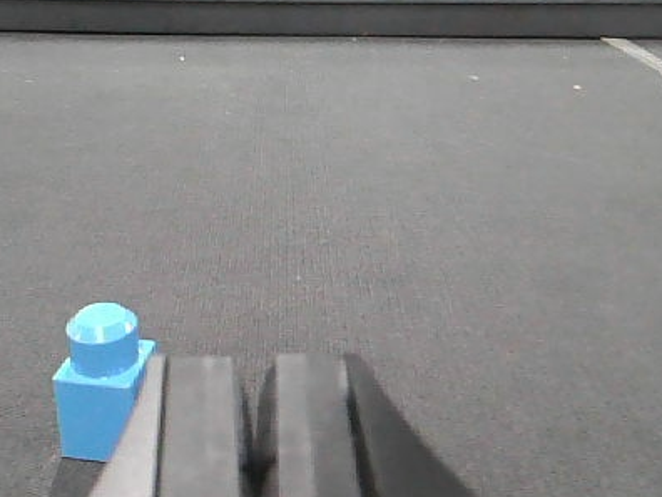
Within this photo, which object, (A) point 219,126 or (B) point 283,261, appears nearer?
(B) point 283,261

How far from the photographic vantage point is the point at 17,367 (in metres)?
0.384

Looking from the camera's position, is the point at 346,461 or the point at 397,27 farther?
the point at 397,27

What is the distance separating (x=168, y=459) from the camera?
9.3cm

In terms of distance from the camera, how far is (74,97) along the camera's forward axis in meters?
0.759

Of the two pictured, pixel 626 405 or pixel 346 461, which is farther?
pixel 626 405

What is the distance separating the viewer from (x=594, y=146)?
674mm

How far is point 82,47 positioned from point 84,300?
57.5cm

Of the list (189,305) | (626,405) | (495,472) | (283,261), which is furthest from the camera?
(283,261)

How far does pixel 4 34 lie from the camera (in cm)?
99.0

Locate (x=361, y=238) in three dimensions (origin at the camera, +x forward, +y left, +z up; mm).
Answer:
(514, -19, 6)

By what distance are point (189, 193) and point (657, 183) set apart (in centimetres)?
32.9

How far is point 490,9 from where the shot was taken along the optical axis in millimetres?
1014

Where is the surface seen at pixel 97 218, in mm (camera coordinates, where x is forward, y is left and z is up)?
(532, 153, 19)

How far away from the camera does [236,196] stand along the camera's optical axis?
0.565 metres

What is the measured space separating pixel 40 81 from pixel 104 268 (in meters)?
0.413

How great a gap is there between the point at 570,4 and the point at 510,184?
0.531m

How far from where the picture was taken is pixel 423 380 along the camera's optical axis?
389 mm

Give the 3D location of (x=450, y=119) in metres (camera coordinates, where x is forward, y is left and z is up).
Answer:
(0.722, -0.103, 0.112)

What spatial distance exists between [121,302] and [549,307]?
226 mm

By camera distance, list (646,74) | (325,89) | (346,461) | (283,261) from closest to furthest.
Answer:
(346,461) < (283,261) < (325,89) < (646,74)

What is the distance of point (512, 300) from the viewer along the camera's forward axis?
457 mm

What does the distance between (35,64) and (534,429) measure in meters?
0.694
